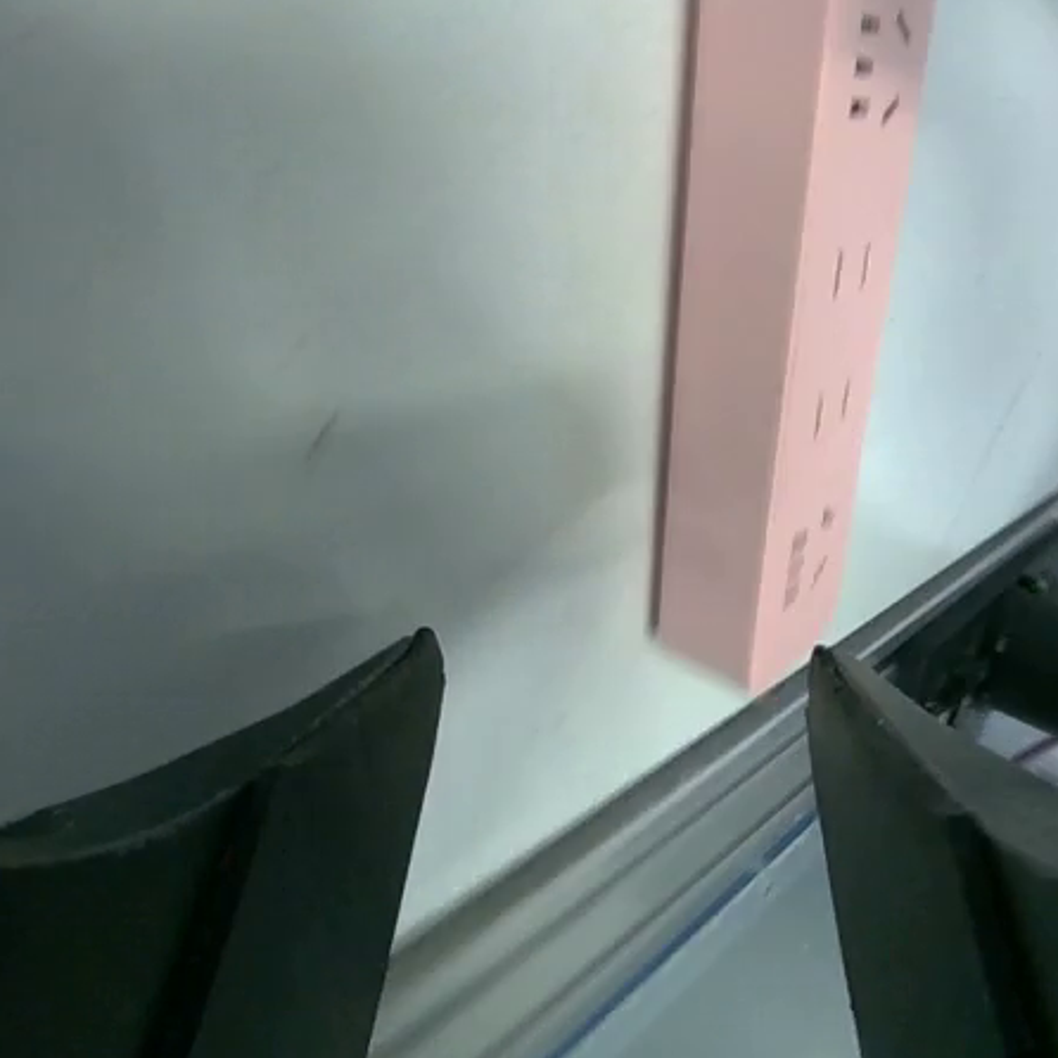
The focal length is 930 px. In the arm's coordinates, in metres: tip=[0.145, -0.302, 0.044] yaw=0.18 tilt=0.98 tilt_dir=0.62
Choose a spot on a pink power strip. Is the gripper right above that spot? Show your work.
Pink power strip: pixel (807, 60)
Where the gripper would land: (464, 588)
Offset right in the picture ≈ 0.056 m
Offset up in the picture ≈ 0.085 m
Picture right, in the arm's axes = (cos(yaw), sin(yaw)) = (cos(0.18), sin(0.18)) = (0.984, 0.179)
Picture up, in the arm's axes = (-sin(yaw), cos(yaw)) = (-0.179, 0.984)
Move = offset right × picture right + offset up × picture up = 0.056 × (0.984, 0.179) + 0.085 × (-0.179, 0.984) = (0.040, 0.094) m
New position = tip + move = (0.145, -0.302) + (0.040, 0.094) = (0.185, -0.208) m
Distance to move = √(0.040² + 0.094²) = 0.102 m
Lined up (within 0.02 m)? 0.102 ≥ 0.02, so no
